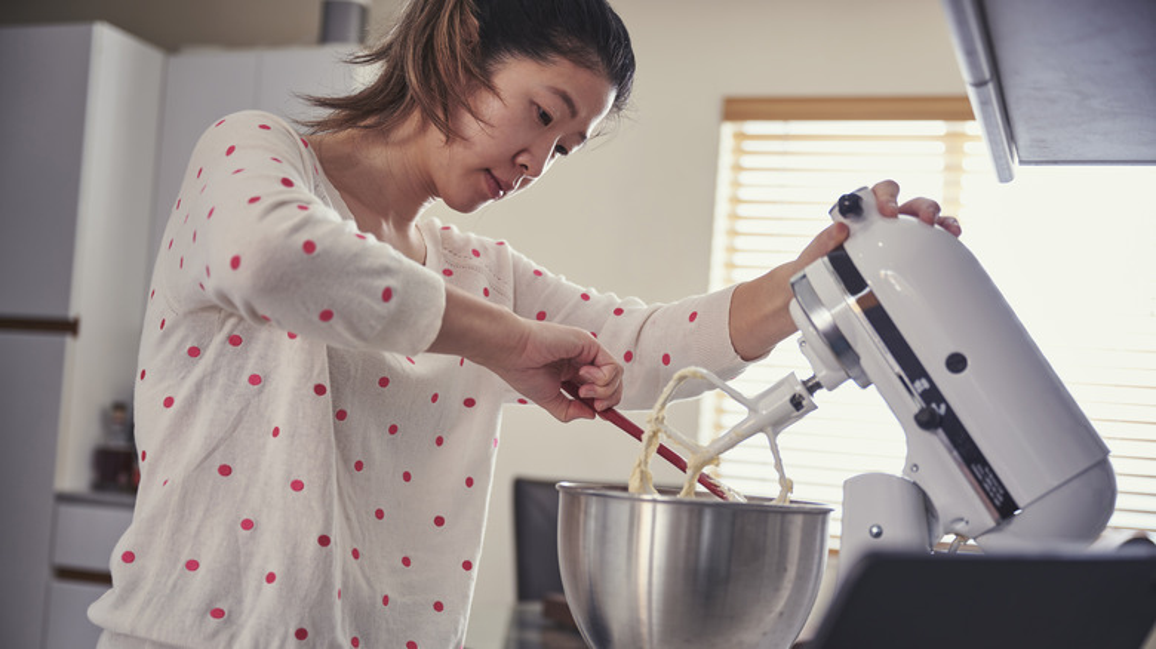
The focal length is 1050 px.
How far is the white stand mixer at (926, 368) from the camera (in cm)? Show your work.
Edges: (789, 307), (1117, 490)
True span ≈ 26.6 cm
Span in pixels = sqrt((1117 - 789)^2 + (490 - 307)^2) = 376 px
Distance = focal length * true span / span in pixels = 1050 * 26.6 / 376 = 74.3 cm
